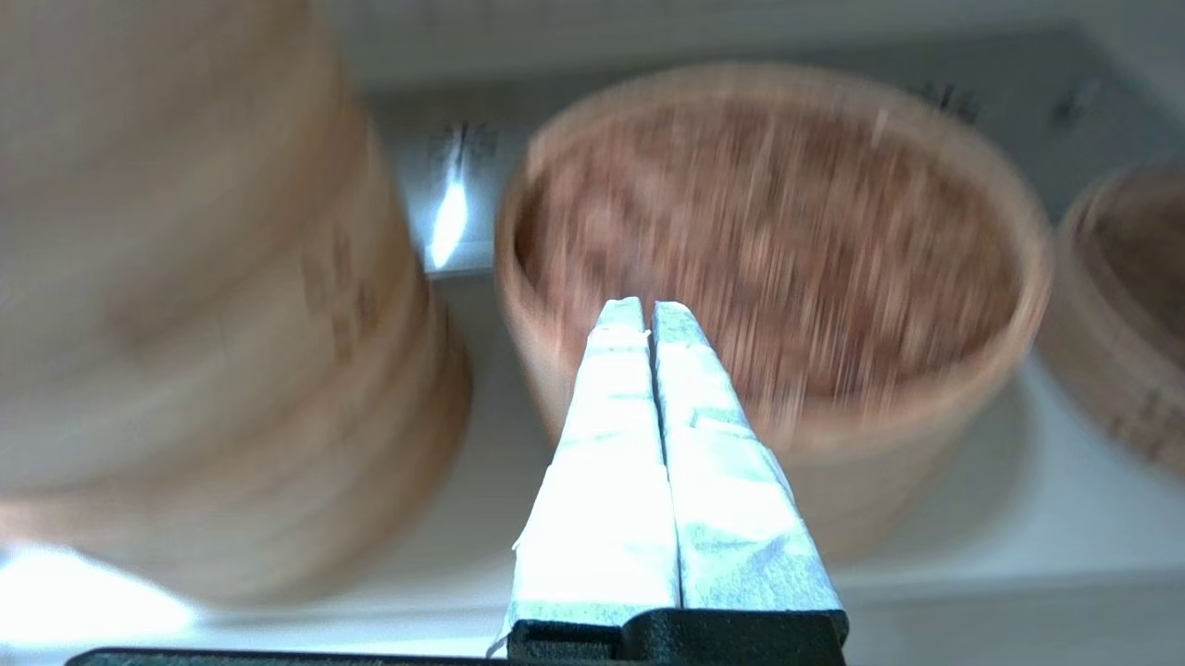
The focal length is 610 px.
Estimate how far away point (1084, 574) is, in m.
0.353
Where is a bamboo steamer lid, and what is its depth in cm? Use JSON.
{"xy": [763, 192], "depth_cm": 32.3}
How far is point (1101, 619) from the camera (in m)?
0.342
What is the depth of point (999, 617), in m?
0.347
